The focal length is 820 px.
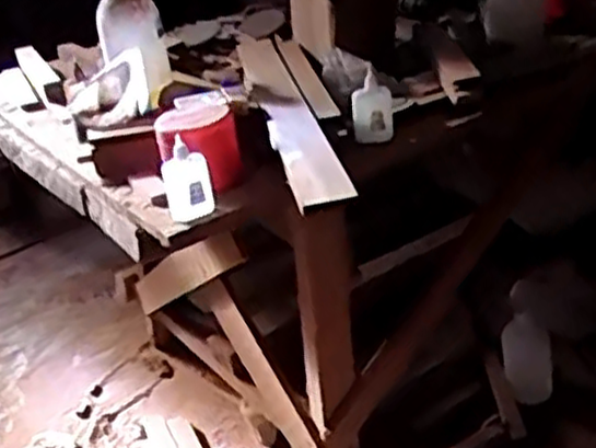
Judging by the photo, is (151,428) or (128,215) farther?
(151,428)

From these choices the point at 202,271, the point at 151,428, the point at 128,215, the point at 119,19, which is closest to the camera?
the point at 128,215

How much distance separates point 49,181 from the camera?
1.197 meters

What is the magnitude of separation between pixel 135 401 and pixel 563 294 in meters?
0.942

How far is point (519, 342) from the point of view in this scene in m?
1.587

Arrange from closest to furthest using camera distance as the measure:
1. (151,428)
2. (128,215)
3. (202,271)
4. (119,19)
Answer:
(128,215)
(119,19)
(202,271)
(151,428)

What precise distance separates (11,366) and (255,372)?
72.0cm

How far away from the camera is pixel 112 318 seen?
2.012 m

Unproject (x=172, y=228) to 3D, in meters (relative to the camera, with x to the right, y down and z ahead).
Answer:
(-0.143, 0.005, 0.944)

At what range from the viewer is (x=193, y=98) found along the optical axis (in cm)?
110.2

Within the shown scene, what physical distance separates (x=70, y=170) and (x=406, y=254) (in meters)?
0.815

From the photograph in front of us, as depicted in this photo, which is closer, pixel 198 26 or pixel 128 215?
pixel 128 215

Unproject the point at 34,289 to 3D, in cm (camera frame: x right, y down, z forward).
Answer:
(-66.4, 16.6, 210.7)

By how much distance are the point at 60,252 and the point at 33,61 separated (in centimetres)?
86.4

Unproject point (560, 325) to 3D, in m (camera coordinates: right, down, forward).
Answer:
(0.540, 0.209, 1.668)

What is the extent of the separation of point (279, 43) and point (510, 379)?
2.490 ft

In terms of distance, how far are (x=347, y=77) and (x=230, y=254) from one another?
326 mm

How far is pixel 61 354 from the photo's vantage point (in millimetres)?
1904

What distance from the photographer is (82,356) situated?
189.6 cm

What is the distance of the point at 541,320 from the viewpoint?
1.649m

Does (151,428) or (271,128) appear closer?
(271,128)

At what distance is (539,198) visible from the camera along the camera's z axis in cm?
186.1

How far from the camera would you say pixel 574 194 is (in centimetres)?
189.4
